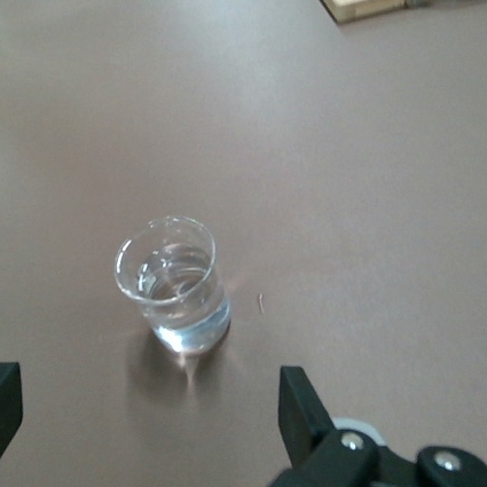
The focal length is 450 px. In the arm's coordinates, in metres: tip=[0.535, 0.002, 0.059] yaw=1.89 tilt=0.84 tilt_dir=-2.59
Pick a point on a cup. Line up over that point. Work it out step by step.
Cup: pixel (166, 262)
Where the gripper would land: (194, 421)
Gap right in the picture ≈ -0.009 m
Gap up in the picture ≈ 0.081 m
Picture right, in the arm's axes = (cos(yaw), sin(yaw)) = (cos(1.89), sin(1.89)) = (-0.314, 0.949)
Picture up, in the arm's axes = (-sin(yaw), cos(yaw)) = (-0.949, -0.314)
Move = gap right × picture right + gap up × picture up = -0.009 × (-0.314, 0.949) + 0.081 × (-0.949, -0.314) = (-0.074, -0.034) m
Target = tip + move = (0.535, 0.002) + (-0.074, -0.034) = (0.461, -0.032) m
Distance to move = √((-0.074)² + (-0.034)²) = 0.081 m
Lined up before the move (within 0.02 m)? 0.081 ≥ 0.02, so no
